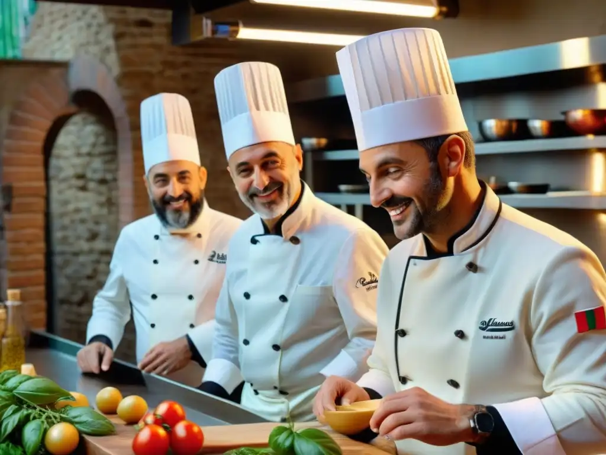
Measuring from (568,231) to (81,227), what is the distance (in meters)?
4.10

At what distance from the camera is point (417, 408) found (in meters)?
1.58

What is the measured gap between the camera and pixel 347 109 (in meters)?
5.61

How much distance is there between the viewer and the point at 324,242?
2770 mm

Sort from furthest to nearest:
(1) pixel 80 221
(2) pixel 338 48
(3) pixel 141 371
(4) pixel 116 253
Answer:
(1) pixel 80 221, (2) pixel 338 48, (4) pixel 116 253, (3) pixel 141 371

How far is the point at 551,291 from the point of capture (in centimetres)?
166

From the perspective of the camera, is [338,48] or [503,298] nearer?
[503,298]

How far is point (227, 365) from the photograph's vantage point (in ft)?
9.77

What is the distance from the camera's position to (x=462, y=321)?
5.95 feet

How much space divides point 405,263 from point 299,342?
2.71ft

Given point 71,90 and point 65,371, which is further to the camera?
point 71,90

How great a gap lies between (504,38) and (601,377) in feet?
10.2

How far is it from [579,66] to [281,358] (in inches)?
71.8

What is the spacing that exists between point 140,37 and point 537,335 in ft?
14.6

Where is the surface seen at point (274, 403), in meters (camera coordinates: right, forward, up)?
(-0.09, 2.76, -0.57)

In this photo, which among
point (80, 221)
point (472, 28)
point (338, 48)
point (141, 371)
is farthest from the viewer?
point (80, 221)

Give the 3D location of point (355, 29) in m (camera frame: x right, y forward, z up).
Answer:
(0.34, 5.49, 1.27)

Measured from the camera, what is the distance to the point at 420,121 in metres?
1.83

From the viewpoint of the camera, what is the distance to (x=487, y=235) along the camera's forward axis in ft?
5.96

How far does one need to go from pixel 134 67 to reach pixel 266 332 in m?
3.28

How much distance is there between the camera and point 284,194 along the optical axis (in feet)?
9.00

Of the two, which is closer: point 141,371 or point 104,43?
point 141,371

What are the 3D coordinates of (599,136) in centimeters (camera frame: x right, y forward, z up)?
(122, 352, 38)
